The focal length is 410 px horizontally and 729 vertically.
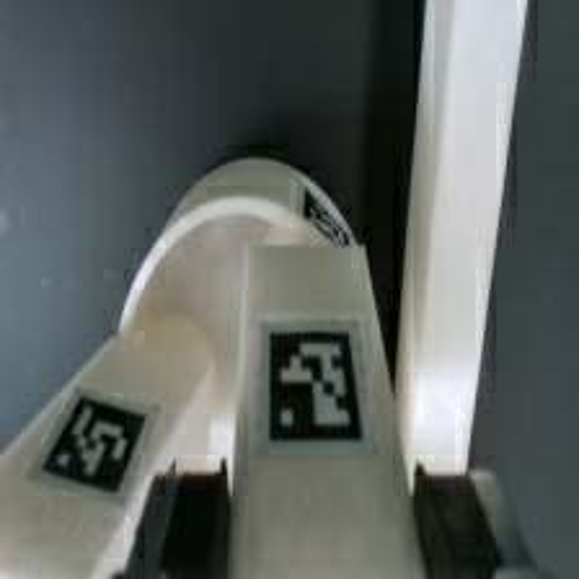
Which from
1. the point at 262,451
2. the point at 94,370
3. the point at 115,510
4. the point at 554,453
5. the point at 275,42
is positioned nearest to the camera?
the point at 262,451

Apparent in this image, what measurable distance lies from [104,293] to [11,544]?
0.289ft

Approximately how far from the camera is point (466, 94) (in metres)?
0.12

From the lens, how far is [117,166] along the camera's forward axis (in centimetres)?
15.6

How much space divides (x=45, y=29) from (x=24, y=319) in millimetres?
68

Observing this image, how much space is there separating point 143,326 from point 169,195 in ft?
0.11

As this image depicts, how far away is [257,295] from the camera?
9.0 centimetres

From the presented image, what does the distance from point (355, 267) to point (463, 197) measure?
0.05 meters

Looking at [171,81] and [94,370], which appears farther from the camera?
[171,81]

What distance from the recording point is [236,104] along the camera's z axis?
15.1 cm

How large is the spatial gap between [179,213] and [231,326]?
1.30 inches

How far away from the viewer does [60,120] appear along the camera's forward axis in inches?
6.02

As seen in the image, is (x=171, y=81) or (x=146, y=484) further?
(x=171, y=81)

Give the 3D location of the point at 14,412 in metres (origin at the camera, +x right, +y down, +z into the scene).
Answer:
(-0.123, 0.032, 0.180)

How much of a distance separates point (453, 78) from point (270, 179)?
0.06 metres

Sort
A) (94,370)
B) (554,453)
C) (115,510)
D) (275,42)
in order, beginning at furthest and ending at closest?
1. (554,453)
2. (275,42)
3. (94,370)
4. (115,510)

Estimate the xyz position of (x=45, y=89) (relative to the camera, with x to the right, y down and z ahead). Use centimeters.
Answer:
(-9.1, -4.1, 15.1)

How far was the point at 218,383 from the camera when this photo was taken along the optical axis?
157 mm

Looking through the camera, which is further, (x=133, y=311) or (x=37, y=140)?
(x=37, y=140)

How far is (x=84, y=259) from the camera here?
16.4 centimetres

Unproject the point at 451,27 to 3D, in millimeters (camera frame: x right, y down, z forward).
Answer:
(44, -41, 115)

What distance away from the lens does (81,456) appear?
0.338ft

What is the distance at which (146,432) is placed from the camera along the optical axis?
113 millimetres
